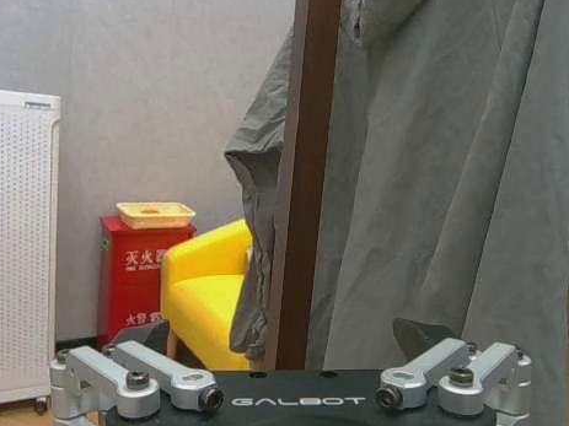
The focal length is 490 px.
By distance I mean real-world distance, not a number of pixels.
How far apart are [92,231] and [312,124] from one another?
1.427 metres

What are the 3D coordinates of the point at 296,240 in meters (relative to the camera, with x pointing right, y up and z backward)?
(0.010, -0.022, -0.405)

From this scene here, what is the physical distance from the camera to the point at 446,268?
305mm

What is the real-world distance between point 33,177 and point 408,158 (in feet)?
3.808

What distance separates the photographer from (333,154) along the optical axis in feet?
1.343

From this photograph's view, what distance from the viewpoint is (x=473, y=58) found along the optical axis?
32.3 centimetres

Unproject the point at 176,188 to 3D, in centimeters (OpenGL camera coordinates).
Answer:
(-40.0, 9.1, -177.8)

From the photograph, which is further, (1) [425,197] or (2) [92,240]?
(2) [92,240]

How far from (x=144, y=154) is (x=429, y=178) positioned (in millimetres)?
1486

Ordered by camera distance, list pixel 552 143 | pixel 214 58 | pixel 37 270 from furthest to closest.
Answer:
pixel 214 58 > pixel 37 270 > pixel 552 143

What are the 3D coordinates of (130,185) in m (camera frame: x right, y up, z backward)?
(-0.541, 0.096, -1.683)

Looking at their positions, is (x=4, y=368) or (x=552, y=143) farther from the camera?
(x=4, y=368)

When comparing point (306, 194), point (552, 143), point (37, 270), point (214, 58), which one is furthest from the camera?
point (214, 58)

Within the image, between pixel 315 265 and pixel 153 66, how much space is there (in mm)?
1446

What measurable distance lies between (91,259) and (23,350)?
401mm

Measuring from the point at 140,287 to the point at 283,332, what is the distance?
1.217 m

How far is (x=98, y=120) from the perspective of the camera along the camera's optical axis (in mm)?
1584

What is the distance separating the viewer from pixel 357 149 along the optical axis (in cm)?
41.7

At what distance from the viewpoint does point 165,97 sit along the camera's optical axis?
1.698 m

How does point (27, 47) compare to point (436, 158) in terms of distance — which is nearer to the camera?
point (436, 158)

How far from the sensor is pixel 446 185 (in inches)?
13.11

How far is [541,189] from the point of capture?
26.5 cm

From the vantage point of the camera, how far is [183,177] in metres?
1.788
